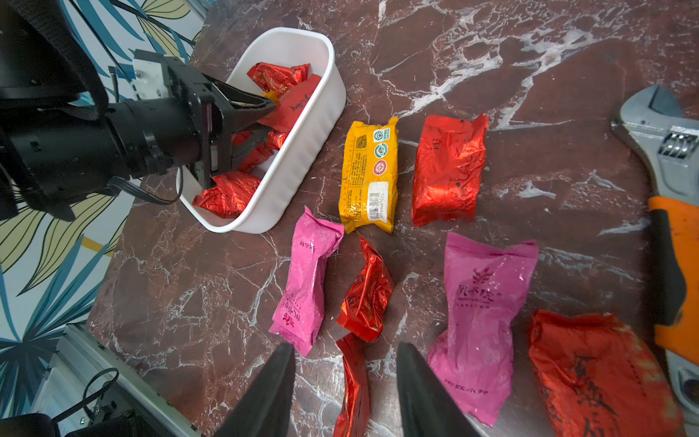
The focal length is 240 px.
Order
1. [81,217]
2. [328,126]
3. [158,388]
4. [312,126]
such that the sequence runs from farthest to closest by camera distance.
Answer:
1. [81,217]
2. [158,388]
3. [328,126]
4. [312,126]

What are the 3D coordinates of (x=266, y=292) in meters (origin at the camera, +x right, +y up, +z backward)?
(-0.094, -0.088, -0.300)

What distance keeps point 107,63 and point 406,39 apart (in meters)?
0.589

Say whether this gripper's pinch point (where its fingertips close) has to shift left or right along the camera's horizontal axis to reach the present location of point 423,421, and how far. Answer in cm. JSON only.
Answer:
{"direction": "right", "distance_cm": 2.1}

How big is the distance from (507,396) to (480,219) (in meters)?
0.124

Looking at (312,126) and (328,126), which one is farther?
(328,126)

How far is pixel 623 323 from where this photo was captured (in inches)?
6.27

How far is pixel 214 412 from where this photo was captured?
0.287 metres

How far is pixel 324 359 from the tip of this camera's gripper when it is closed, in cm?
17.7

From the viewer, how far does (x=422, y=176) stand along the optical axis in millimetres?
222

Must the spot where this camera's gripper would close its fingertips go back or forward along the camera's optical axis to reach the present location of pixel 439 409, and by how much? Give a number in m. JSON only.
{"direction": "back", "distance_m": 0.033}

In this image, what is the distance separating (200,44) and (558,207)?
712 millimetres

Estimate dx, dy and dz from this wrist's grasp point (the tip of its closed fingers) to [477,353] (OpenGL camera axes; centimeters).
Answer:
(8.7, -3.4, -6.5)

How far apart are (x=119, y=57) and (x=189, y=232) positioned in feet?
1.355

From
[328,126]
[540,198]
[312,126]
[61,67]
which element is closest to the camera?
[61,67]

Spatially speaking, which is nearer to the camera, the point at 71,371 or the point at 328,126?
the point at 328,126

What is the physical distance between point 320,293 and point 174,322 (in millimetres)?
259

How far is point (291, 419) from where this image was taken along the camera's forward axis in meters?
0.247

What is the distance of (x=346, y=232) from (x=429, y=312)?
106mm

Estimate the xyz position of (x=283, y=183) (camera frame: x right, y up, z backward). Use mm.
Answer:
(-69, 34, -282)

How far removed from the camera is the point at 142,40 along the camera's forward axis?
1.765 feet

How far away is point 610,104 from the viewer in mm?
201

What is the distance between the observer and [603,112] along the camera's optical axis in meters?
0.202

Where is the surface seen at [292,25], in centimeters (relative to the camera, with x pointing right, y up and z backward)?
(-8.8, 30.6, -42.5)

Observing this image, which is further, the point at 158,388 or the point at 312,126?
the point at 158,388

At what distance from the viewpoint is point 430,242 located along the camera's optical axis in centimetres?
23.5

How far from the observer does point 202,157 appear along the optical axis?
236 millimetres
